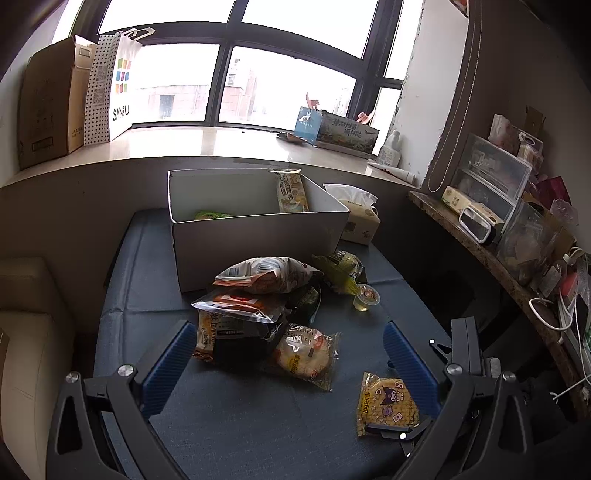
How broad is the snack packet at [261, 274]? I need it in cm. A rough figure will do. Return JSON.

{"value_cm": 4}

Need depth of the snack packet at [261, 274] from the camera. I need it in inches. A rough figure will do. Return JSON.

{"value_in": 9}

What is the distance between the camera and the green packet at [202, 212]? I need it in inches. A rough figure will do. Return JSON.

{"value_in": 17}

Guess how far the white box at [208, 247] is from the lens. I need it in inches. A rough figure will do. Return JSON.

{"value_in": 11}

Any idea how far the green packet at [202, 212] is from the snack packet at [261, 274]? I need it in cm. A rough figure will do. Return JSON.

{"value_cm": 27}

